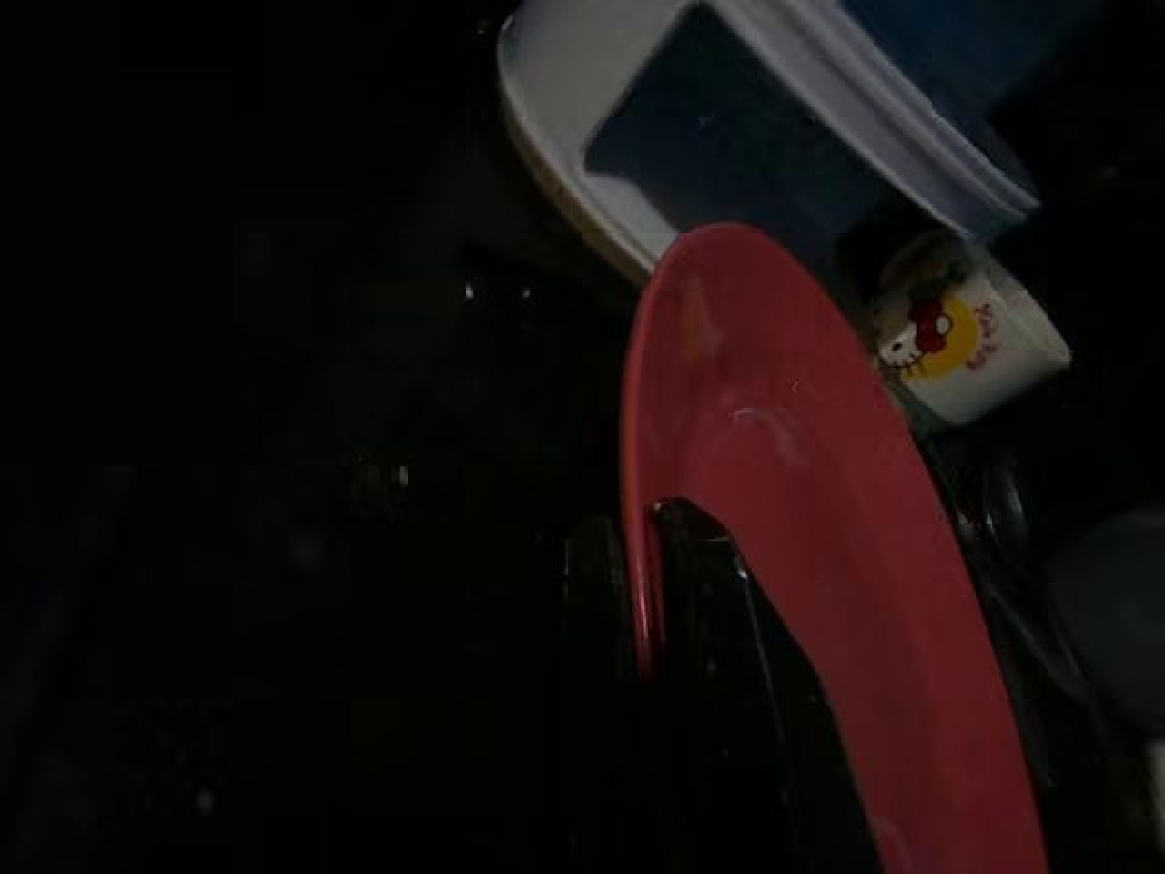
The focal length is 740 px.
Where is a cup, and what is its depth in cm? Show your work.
Pixel: (965, 341)
Opposite edges: (901, 253), (1006, 399)
Span in pixels = √((1006 − 901)² + (399 − 253)²) = 180 px
Physical span ≈ 8.9 cm
Distance = focal length × physical span ÷ span in pixels = 740 × 8.9 ÷ 180 = 36.6 cm
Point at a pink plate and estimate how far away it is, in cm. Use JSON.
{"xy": [758, 417], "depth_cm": 21.4}
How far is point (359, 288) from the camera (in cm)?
20.8
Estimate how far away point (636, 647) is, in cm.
7.7
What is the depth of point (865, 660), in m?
0.208
